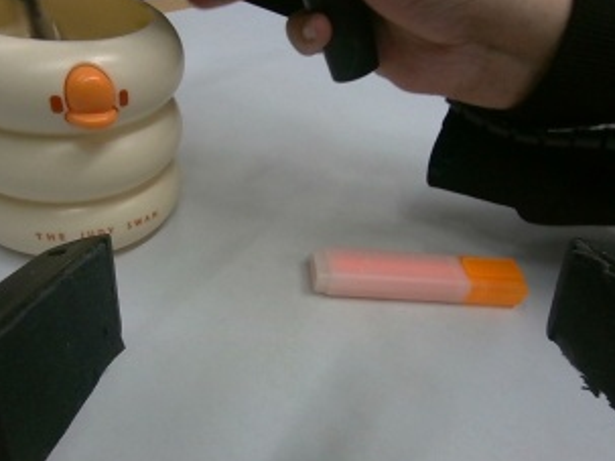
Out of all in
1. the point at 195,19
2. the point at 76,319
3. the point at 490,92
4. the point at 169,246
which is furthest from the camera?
the point at 195,19

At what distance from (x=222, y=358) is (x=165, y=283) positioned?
4.8 cm

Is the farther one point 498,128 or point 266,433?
point 498,128

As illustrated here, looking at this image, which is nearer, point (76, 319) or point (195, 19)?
point (76, 319)

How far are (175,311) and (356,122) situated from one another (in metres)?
0.243

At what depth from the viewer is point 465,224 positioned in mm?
296

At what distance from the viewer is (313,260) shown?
225 millimetres

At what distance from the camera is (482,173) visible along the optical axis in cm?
22.7

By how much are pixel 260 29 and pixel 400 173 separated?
290 millimetres

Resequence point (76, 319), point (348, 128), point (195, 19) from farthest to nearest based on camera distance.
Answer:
point (195, 19) → point (348, 128) → point (76, 319)

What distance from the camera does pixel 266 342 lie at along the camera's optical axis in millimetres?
193

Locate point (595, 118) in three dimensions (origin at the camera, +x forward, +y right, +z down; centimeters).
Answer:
(19.8, 12.7, -4.9)

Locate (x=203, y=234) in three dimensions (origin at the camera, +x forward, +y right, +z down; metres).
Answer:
(0.236, -0.056, 0.002)

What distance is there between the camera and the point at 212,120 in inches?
12.97

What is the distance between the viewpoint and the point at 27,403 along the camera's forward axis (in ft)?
0.202

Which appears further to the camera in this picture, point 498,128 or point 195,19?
point 195,19

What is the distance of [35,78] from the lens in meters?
0.143

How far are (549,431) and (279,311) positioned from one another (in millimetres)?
127

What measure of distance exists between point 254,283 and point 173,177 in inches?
2.69

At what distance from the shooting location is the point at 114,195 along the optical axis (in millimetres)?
188

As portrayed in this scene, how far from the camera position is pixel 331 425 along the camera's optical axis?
0.171 metres

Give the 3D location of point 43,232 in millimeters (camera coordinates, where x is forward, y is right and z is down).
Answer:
(182, -112, 1)
